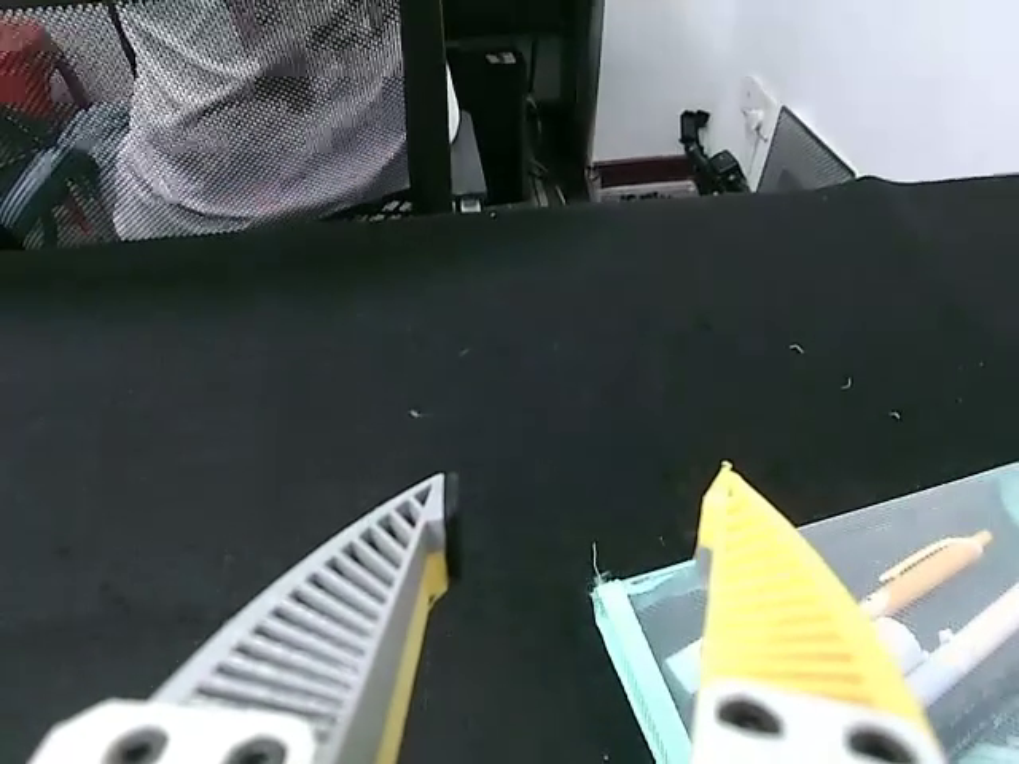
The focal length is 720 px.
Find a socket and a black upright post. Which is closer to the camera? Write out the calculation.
Socket: pixel (749, 109), depth ≈ 155.3 cm
Black upright post: pixel (422, 96), depth ≈ 60.0 cm
Compare the depths: 60.0 < 155.3
Closer: black upright post
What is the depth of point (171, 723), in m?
0.073
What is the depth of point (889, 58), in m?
1.094
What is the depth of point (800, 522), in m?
0.323
